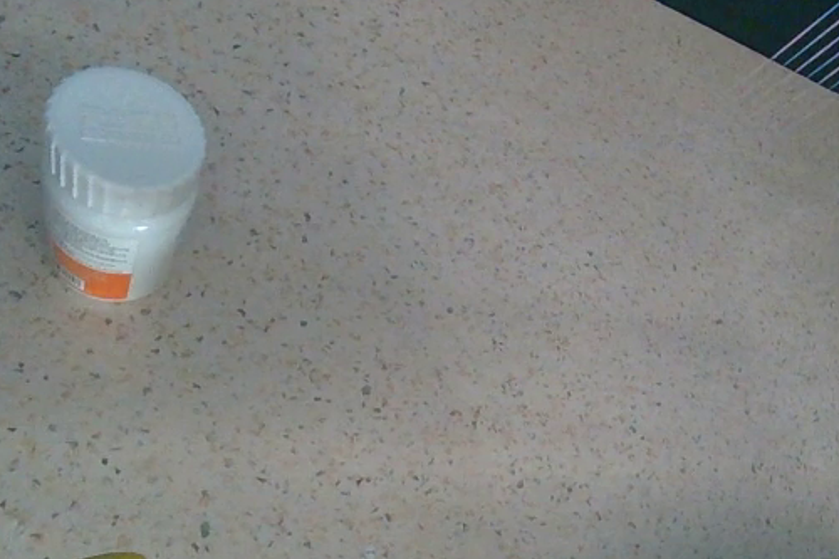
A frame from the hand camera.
Operator: What's the grasp width for the bottle seen at (121,178)? Use a full sentence.
Robot: From the image, the width of the bottle seen at (121,178) is estimated at 4.3cm.
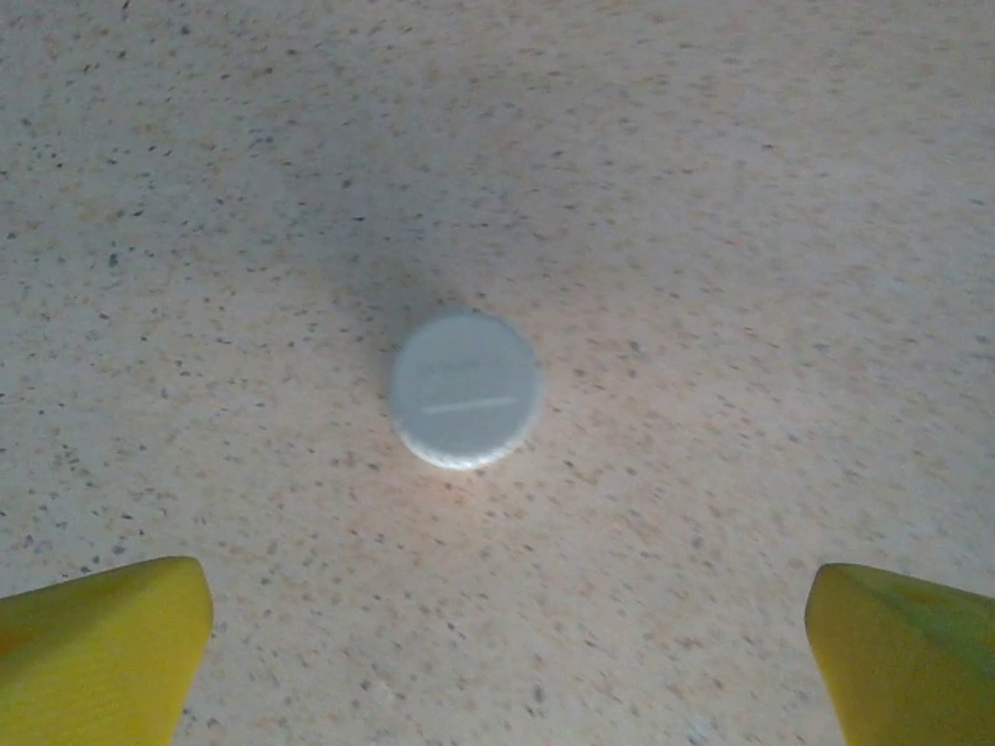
Operator: What's the grasp width for the white bottle seen at (465,389)? Use a full sentence.
Robot: From the image, the width of the white bottle seen at (465,389) is estimated at 4.0cm.
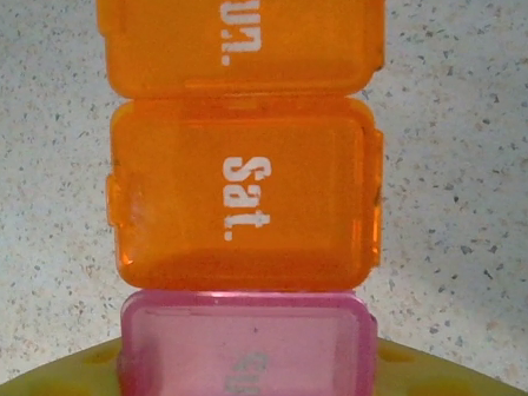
Operator: What's the grasp width for the container seen at (242,173)? Use a full sentence.
Robot: From the image, the width of the container seen at (242,173) is estimated at 2.7cm.
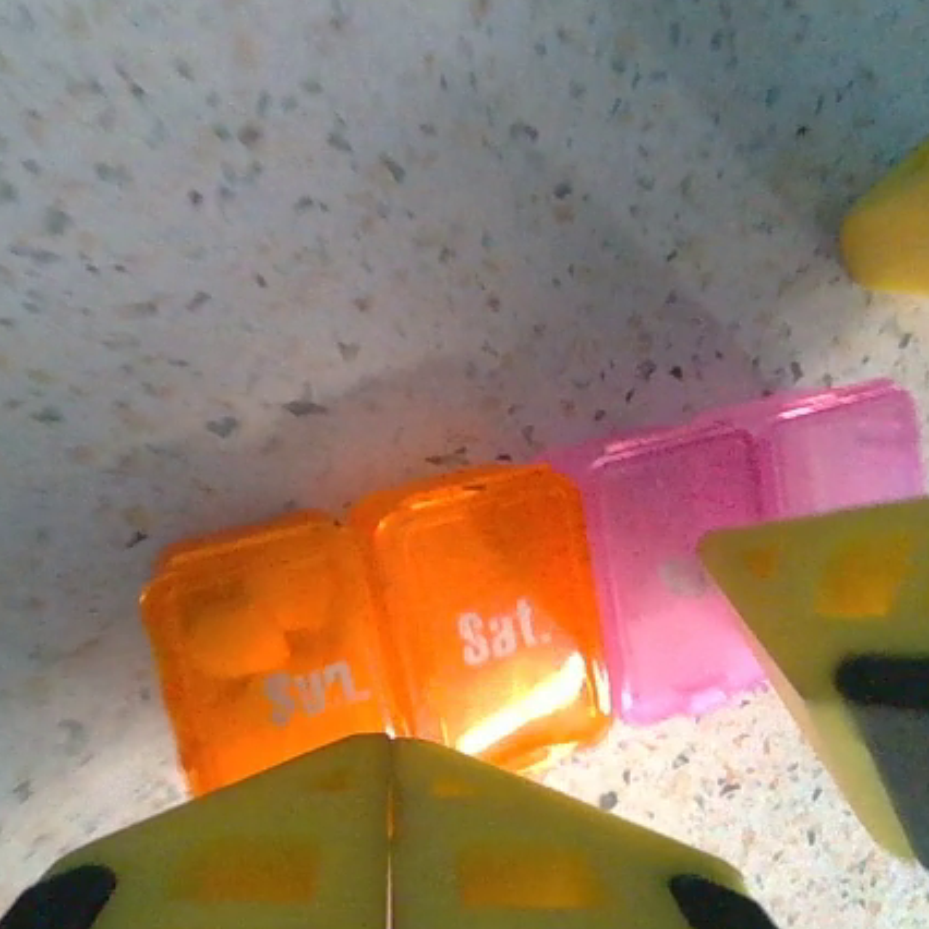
Operator: What's the grasp width for the pill seen at (236,635)? Use a full sentence.
Robot: From the image, the width of the pill seen at (236,635) is estimated at 1.1cm.
